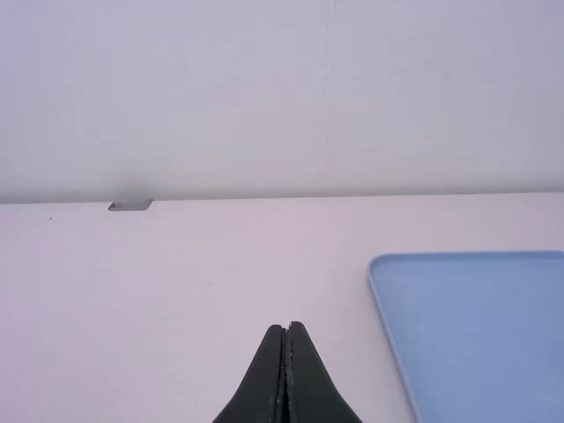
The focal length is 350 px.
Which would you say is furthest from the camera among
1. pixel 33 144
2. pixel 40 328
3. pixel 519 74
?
pixel 33 144

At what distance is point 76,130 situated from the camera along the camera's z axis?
1.785 feet

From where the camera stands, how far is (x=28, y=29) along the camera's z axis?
47.3 centimetres

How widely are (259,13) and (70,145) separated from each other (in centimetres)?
36.4

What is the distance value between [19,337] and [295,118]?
439 mm

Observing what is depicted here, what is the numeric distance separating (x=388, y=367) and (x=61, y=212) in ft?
1.733

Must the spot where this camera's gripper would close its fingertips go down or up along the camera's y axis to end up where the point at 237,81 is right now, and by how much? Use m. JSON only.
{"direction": "up", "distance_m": 0.234}

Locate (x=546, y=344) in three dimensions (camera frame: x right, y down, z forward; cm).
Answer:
(24.5, 11.9, 31.8)

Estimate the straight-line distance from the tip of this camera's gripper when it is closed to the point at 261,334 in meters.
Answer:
0.257

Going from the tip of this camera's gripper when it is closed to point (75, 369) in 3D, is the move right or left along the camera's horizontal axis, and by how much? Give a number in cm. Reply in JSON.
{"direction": "left", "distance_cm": 18.7}

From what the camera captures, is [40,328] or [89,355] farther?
[40,328]

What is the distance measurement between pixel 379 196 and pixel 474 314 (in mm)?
295

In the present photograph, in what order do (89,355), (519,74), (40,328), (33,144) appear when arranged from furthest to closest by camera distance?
(33,144), (519,74), (40,328), (89,355)

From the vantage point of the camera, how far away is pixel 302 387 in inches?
2.42

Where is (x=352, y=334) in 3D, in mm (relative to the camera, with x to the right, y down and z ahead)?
(67, 116, 336)

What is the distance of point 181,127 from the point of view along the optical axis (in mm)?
544

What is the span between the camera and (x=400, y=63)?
0.502 metres

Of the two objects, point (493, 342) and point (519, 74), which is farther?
point (519, 74)

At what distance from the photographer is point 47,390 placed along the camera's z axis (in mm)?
290

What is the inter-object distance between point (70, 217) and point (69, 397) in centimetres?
33.0

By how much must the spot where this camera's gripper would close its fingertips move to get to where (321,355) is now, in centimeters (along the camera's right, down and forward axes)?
(3.4, 9.4, 22.1)

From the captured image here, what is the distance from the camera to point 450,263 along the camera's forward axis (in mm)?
420

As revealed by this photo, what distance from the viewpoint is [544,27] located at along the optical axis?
0.479 meters

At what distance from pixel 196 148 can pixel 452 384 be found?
467 mm

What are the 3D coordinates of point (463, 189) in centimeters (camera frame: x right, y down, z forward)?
(31.9, -4.7, 60.7)

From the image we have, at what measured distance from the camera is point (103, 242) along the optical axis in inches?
18.71
